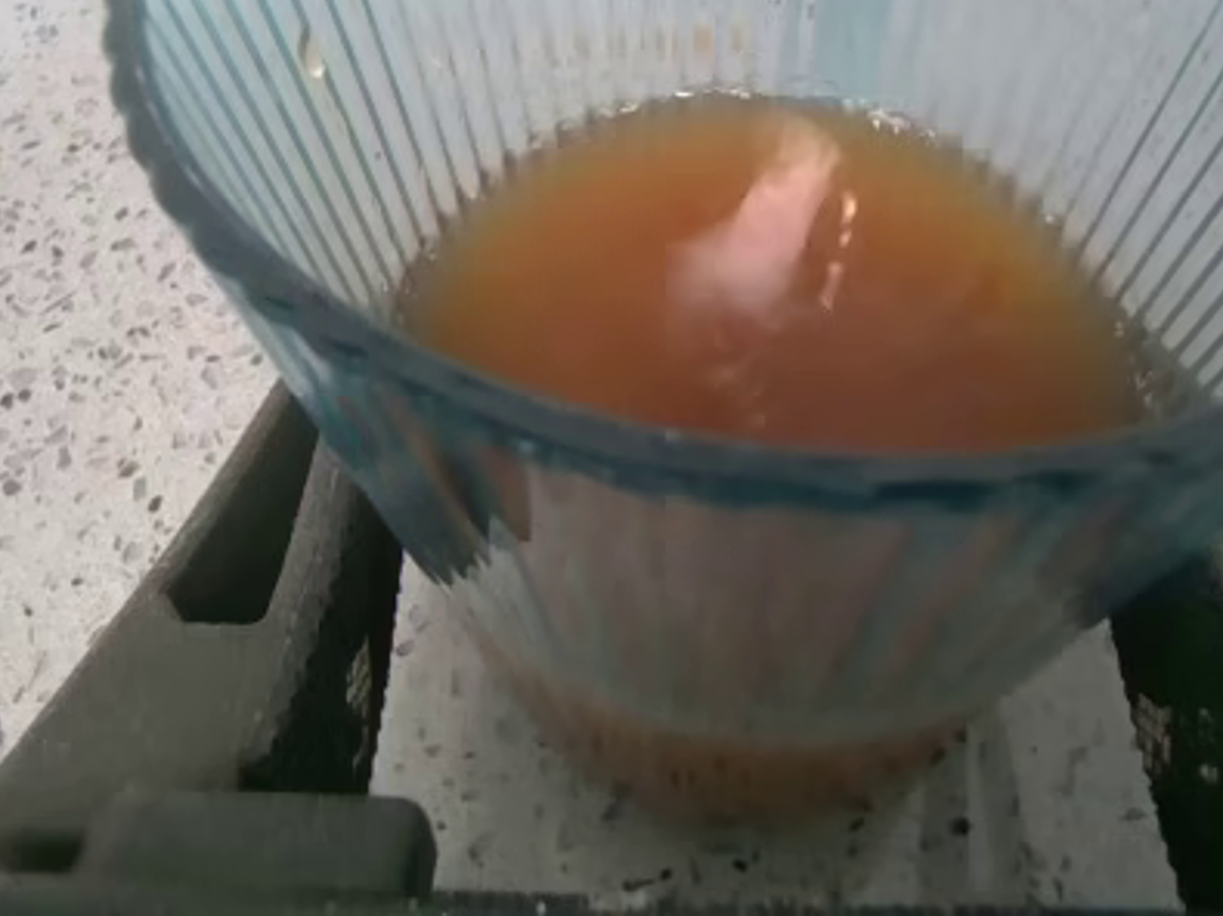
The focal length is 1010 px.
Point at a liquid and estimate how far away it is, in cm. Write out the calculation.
Location: (750, 270)
Edges: (450, 239), (1103, 304)
Apparent size = sqrt((1103 - 450)^2 + (304 - 239)^2) = 656 px
Physical size ≈ 7.8 cm
Distance = focal length * physical size / apparent size = 1010 * 7.8 / 656 = 12.0 cm
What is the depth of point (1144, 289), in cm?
11.3
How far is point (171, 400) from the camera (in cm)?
17.2
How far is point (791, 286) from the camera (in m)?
0.12
